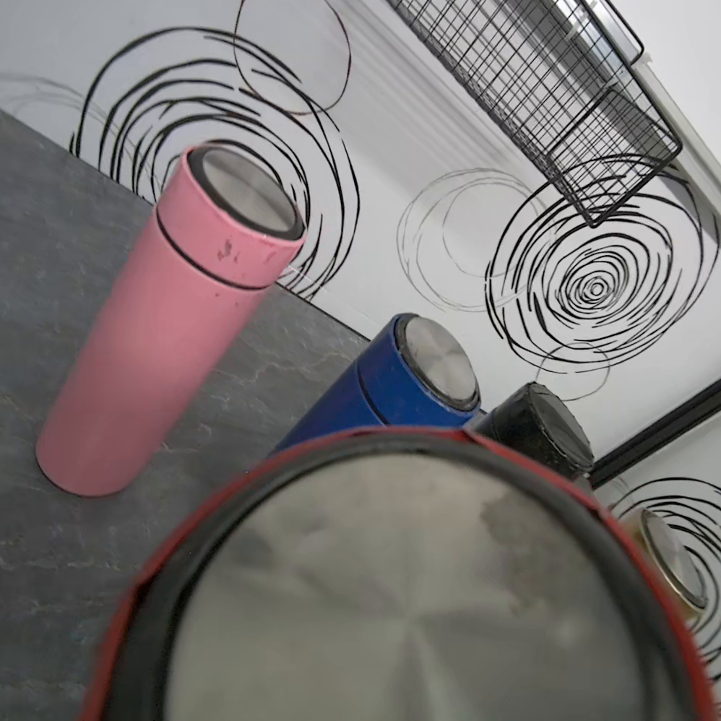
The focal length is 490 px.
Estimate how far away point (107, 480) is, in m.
0.30
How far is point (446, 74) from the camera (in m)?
0.52
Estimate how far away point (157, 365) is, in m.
0.25
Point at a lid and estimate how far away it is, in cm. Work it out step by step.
Position in the image: (431, 350)
Endpoints: (404, 320), (475, 402)
Size in the image = sqrt((475 - 404)^2 + (402 - 320)^2) = 108 px
Actual size: about 5.5 cm
Distance = focal length * actual size / size in the image = 490 * 5.5 / 108 = 25.0 cm
